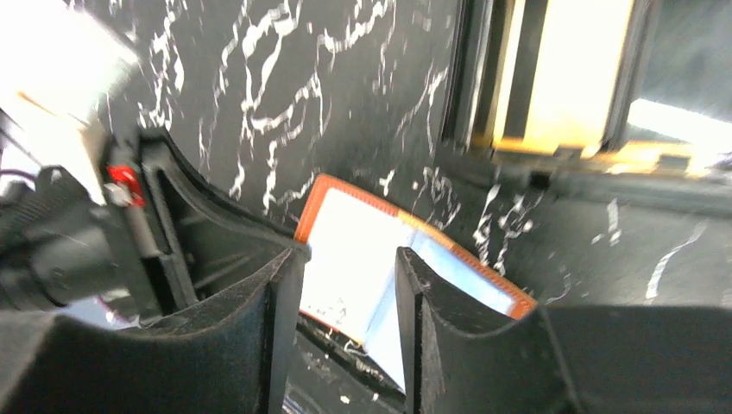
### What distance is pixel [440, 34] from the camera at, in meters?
approximately 0.225 meters

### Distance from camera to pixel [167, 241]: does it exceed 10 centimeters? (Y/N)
Y

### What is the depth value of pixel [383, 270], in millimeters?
approximately 253 millimeters

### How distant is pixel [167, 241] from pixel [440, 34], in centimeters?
approximately 19.3 centimeters

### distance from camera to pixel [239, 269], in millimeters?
approximately 224 millimeters

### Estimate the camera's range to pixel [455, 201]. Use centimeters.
approximately 23.2 centimeters

